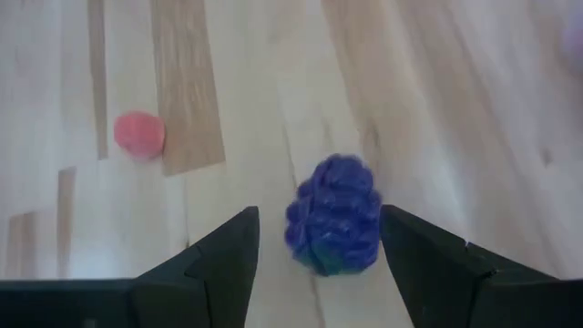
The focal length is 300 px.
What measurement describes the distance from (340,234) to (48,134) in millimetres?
244

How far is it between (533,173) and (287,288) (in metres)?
0.151

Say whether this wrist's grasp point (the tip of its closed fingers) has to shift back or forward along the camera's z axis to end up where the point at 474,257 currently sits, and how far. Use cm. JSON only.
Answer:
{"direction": "back", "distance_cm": 4.4}

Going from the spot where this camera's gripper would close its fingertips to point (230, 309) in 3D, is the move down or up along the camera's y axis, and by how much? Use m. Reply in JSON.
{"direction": "down", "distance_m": 0.017}

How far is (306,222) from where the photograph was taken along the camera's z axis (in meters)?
0.134

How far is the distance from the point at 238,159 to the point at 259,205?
34 mm

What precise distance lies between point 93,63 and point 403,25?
0.791ft

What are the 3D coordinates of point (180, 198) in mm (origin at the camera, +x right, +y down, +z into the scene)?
(-74, 22, 198)

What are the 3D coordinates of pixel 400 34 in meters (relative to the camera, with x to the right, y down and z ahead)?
(0.071, -0.087, 0.194)

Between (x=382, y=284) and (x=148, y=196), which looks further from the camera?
(x=148, y=196)

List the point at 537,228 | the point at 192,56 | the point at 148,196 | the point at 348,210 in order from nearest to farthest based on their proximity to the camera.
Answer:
the point at 348,210 → the point at 537,228 → the point at 148,196 → the point at 192,56

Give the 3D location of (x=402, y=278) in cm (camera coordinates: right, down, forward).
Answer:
(3.3, 3.4, 8.9)

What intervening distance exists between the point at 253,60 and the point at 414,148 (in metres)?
0.125

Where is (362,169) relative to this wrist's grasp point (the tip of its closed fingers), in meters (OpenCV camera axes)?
(0.025, -0.017, 0.041)

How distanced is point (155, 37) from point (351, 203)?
0.676 ft

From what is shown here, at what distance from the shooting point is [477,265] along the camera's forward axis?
6.2cm

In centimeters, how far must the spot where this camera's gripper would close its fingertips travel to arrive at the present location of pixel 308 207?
2.7

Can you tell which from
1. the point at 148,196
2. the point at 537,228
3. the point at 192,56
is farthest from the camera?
the point at 192,56

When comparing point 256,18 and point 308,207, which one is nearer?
point 308,207

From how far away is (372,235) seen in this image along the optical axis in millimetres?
132

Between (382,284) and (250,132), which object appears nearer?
(382,284)

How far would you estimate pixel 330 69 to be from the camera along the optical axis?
0.198m

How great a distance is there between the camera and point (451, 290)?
6.5 cm

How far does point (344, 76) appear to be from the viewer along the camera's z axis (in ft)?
0.640

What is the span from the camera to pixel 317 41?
20.5 cm

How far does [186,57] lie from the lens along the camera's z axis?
22.3cm

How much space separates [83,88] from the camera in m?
0.236
